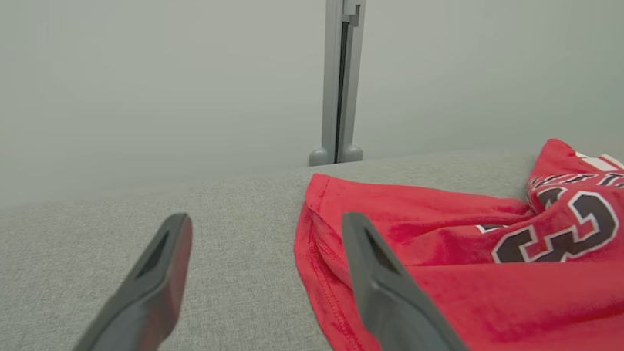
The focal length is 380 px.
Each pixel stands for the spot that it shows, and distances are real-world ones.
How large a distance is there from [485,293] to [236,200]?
0.770 ft

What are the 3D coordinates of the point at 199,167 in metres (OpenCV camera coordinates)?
(-0.225, -0.017, 0.741)

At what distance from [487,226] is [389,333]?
0.227 meters

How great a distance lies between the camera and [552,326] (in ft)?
0.719

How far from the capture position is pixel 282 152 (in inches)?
30.46

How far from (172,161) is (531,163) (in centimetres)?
58.7

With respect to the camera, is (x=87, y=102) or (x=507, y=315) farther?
(x=87, y=102)

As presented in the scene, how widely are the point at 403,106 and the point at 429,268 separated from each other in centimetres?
58.5

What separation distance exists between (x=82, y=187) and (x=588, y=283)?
768 mm

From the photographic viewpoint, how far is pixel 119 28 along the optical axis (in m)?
0.595

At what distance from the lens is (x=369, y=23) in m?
0.693

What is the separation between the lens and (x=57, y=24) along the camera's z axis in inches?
22.34

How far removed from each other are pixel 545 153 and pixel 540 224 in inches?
8.21

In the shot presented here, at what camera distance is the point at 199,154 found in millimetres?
730

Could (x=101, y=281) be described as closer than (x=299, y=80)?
Yes

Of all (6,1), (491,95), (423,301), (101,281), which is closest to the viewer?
(423,301)

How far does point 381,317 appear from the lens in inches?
3.13

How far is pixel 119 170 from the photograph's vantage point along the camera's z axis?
0.704 m

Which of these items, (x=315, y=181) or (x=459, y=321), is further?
(x=315, y=181)

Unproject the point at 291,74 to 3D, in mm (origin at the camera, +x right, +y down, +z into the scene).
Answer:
(-38, -184, 704)

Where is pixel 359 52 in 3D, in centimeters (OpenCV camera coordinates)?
(8.6, -22.3, 71.5)

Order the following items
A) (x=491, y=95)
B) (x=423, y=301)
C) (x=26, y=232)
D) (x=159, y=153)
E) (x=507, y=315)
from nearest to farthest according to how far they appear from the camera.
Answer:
(x=423, y=301)
(x=507, y=315)
(x=26, y=232)
(x=159, y=153)
(x=491, y=95)

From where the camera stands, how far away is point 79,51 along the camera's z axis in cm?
59.3
